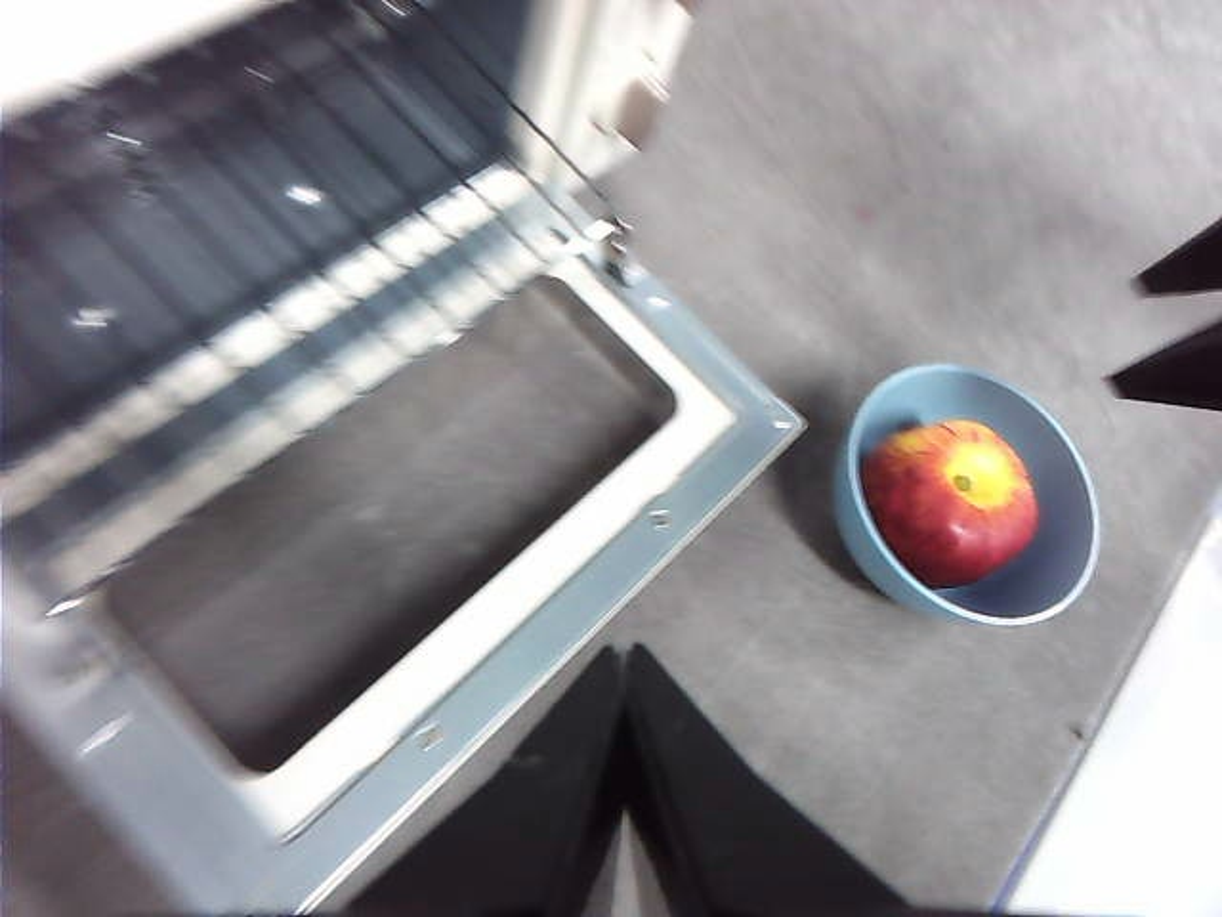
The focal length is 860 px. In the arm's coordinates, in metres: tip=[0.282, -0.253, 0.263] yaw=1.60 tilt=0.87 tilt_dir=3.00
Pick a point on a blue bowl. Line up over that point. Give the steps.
Blue bowl: pixel (1062, 583)
Going straight down, the gripper lands at: (502, 830)
Gap right in the picture ≈ 0.233 m
Gap up in the picture ≈ 0.099 m
Picture right, in the arm's axes = (cos(yaw), sin(yaw)) = (cos(1.60), sin(1.60)) = (-0.029, 1.000)
Picture up, in the arm's axes = (-sin(yaw), cos(yaw)) = (-1.000, -0.029)
Move = gap right × picture right + gap up × picture up = 0.233 × (-0.029, 1.000) + 0.099 × (-1.000, -0.029) = (-0.106, 0.230) m
New position = tip + move = (0.282, -0.253) + (-0.106, 0.230) = (0.176, -0.023) m
Distance to move = √((-0.106)² + 0.230²) = 0.253 m
Lined up before the move (within 0.02 m)? 0.253 ≥ 0.02, so no
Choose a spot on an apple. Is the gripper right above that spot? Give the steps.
Apple: pixel (951, 503)
Going straight down, the gripper lands at: (502, 830)
Gap right in the picture ≈ 0.175 m
Gap up in the picture ≈ 0.125 m
Picture right, in the arm's axes = (cos(yaw), sin(yaw)) = (cos(1.60), sin(1.60)) = (-0.029, 1.000)
Picture up, in the arm's axes = (-sin(yaw), cos(yaw)) = (-1.000, -0.029)
Move = gap right × picture right + gap up × picture up = 0.175 × (-0.029, 1.000) + 0.125 × (-1.000, -0.029) = (-0.130, 0.171) m
New position = tip + move = (0.282, -0.253) + (-0.130, 0.171) = (0.152, -0.082) m
Distance to move = √((-0.130)² + 0.171²) = 0.215 m
Lined up (within 0.02 m)? 0.215 ≥ 0.02, so no
